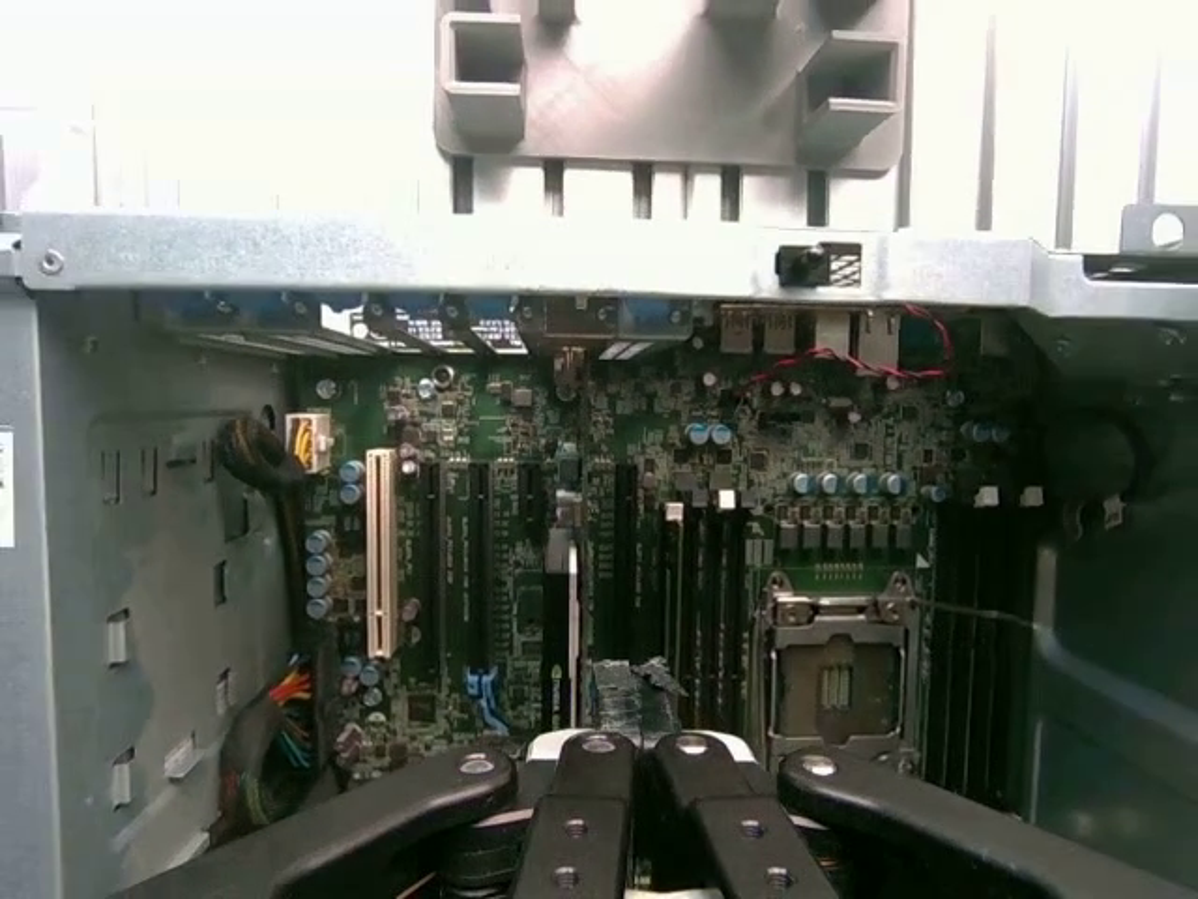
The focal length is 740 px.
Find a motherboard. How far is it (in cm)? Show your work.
Location: (526, 519)
Endpoints: (308, 566), (934, 537)
Size in pixels = √((934 - 308)² + (566 - 537)²) = 627 px
Actual size ≈ 27.1 cm
Distance from the camera = focal length × actual size / size in pixels = 740 × 27.1 / 627 = 32.0 cm
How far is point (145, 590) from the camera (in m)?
0.206
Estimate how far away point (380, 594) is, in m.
0.303
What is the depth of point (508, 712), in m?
0.321
